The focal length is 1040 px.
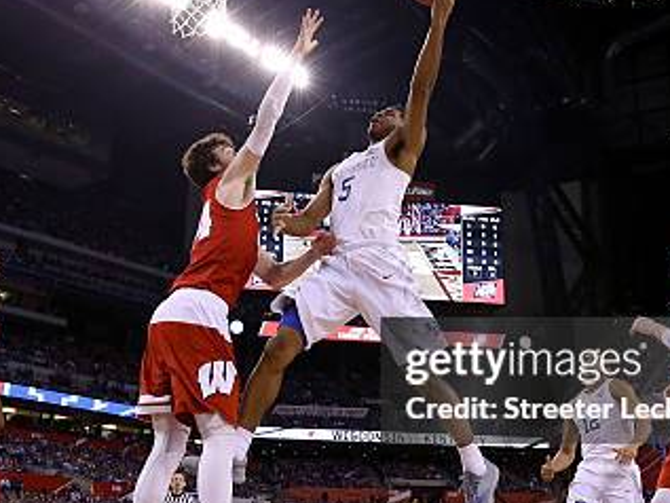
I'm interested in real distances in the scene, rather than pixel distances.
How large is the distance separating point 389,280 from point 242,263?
69 cm

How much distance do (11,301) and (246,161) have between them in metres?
30.2

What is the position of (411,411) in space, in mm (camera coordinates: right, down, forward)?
(2371, 5016, 33002)

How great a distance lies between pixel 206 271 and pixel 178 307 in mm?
226

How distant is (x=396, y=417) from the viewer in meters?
32.5

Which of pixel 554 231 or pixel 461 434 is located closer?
pixel 461 434

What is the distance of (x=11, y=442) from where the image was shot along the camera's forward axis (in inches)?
1127

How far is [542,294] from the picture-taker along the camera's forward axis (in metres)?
28.3

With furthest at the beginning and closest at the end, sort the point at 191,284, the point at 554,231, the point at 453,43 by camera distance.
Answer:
the point at 554,231, the point at 453,43, the point at 191,284

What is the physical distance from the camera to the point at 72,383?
3074cm

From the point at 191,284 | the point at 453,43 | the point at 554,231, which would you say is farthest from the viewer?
the point at 554,231

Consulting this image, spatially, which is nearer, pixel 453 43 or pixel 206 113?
pixel 453 43

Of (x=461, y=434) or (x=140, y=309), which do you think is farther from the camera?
(x=140, y=309)

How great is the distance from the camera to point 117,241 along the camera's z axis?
3408 centimetres

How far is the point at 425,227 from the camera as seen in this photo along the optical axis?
2733cm

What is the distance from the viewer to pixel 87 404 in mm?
30466

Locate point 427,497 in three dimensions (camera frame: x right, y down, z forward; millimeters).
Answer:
(2731, 7289, 31148)

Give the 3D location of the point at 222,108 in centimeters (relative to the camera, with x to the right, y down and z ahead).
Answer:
(-314, -400, 2894)

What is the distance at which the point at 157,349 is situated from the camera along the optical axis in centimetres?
448

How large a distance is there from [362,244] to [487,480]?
4.05 ft

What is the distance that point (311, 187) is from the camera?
3056 centimetres

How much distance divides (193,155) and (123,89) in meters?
26.1

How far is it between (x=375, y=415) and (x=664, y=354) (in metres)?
9.53
